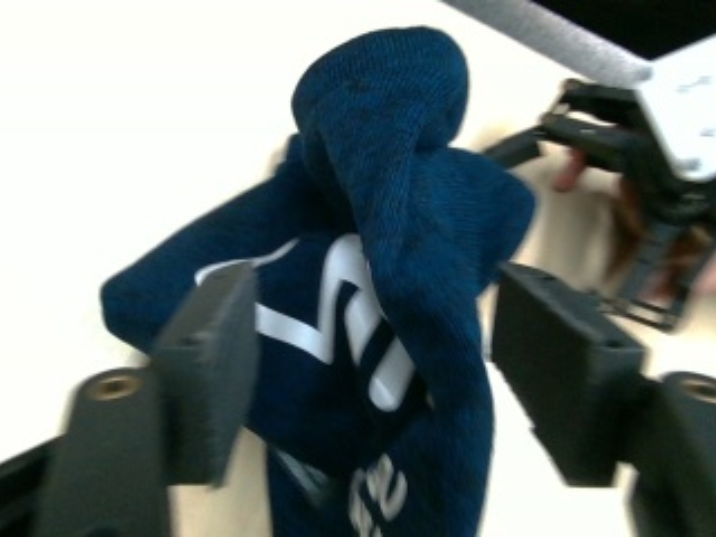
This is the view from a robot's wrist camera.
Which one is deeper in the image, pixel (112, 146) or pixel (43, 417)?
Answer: pixel (112, 146)
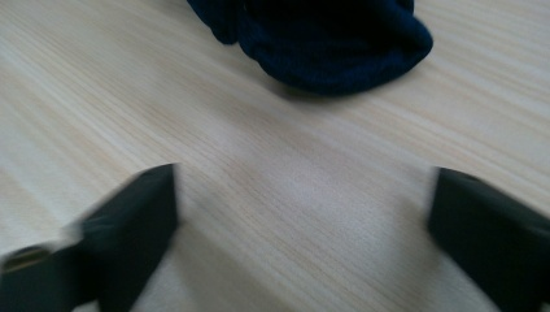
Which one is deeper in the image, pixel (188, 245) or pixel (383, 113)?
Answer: pixel (383, 113)
